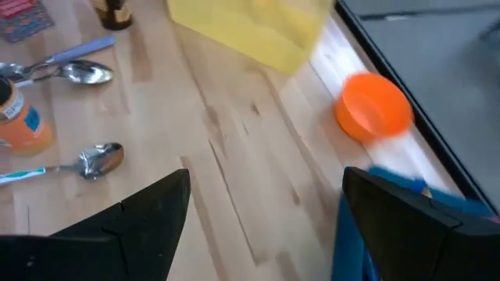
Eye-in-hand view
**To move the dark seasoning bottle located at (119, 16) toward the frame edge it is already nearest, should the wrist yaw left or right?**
Right.

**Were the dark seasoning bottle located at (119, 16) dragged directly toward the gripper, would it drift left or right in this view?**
Right.

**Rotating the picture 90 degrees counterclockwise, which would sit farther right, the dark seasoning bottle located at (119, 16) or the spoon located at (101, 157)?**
The spoon.

